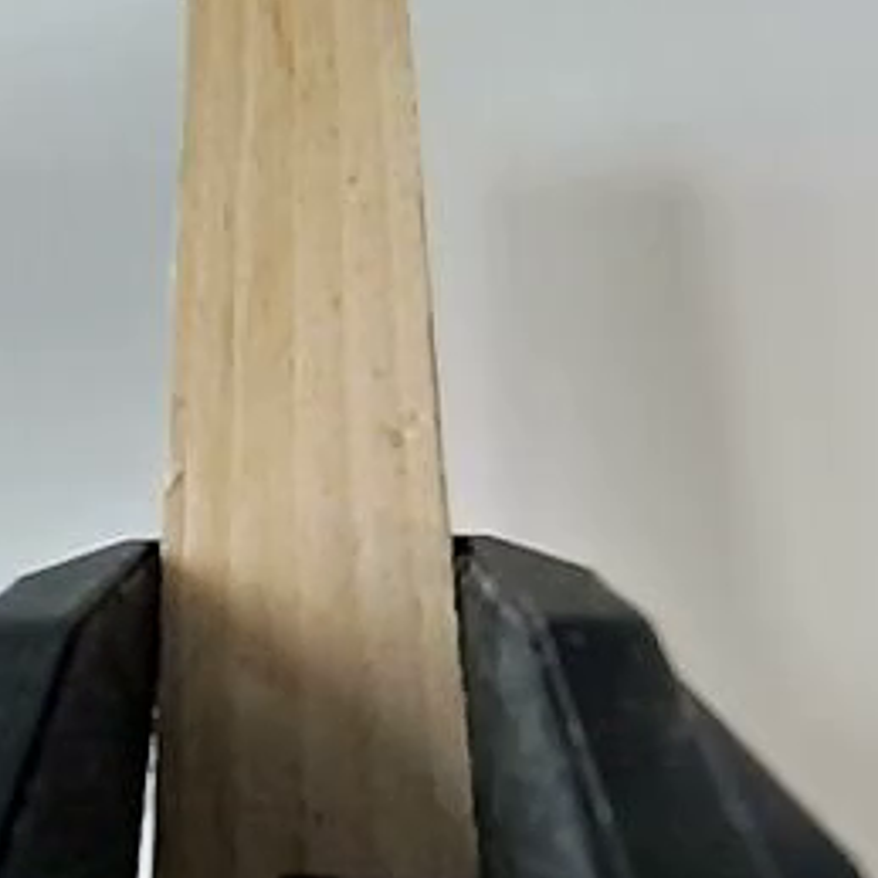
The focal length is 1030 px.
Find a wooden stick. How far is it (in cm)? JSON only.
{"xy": [310, 754], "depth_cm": 8.9}
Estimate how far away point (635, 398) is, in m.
0.17
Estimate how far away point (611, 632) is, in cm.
7.2
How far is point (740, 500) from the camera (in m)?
0.16
